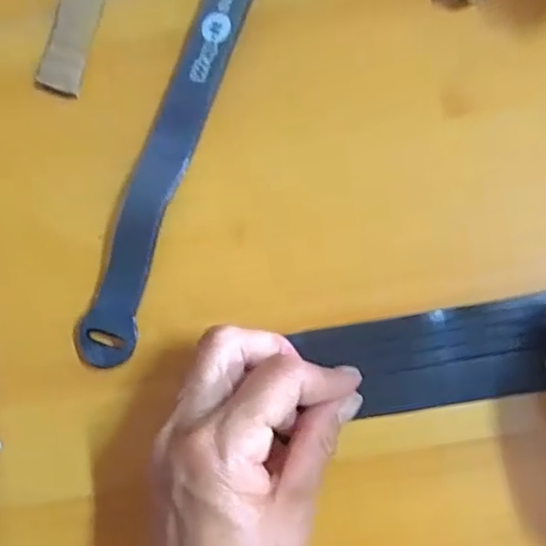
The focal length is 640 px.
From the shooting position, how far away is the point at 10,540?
282 millimetres

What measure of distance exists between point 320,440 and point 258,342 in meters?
0.046

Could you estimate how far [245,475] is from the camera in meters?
0.214

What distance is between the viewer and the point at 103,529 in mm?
279

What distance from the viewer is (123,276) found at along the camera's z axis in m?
0.284

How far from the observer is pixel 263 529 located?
21.6cm

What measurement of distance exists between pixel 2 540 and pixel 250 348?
0.513 ft

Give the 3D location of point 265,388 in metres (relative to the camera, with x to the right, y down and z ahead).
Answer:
(-0.003, 0.042, 0.229)

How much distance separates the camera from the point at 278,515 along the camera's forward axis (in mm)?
224

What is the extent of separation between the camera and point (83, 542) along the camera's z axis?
11.00 inches

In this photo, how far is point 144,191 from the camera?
0.940ft

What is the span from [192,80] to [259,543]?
0.652ft

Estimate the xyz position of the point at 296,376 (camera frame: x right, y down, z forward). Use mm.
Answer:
(8, 38, 237)

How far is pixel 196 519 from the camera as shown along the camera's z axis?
20.9 centimetres

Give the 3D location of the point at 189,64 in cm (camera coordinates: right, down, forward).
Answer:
(-3.9, -9.3, 29.7)

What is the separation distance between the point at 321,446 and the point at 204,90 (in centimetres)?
16.3
